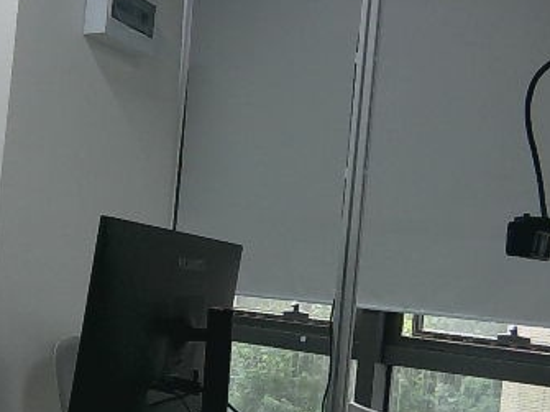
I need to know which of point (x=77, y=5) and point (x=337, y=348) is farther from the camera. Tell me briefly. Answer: Point (x=77, y=5), I'd say.
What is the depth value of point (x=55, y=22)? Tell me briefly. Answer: Estimated at 2.38 m.
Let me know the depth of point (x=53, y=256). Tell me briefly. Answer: 2.40 m.
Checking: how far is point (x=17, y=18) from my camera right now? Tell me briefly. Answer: Roughly 2.24 m from the viewpoint.
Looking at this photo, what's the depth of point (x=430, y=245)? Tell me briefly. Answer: About 2.55 m.
